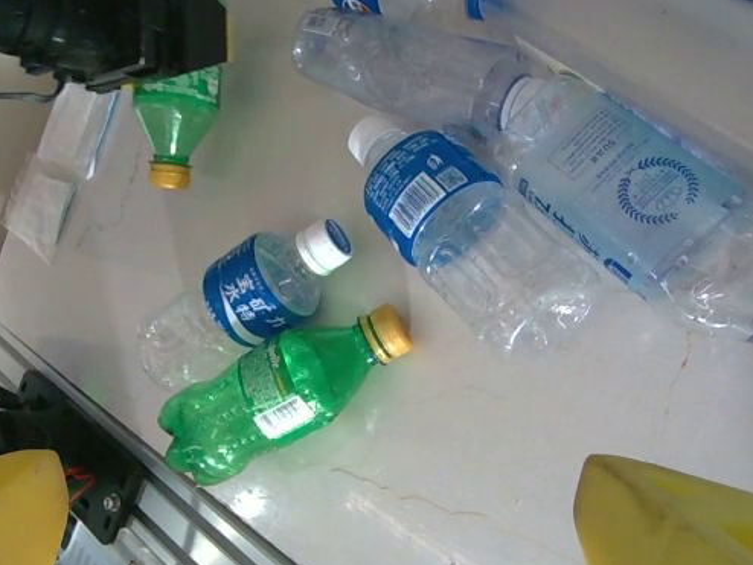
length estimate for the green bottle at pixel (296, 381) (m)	0.159
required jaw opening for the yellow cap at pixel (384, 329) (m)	0.021
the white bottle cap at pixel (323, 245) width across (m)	0.029
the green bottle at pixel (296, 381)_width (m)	0.056
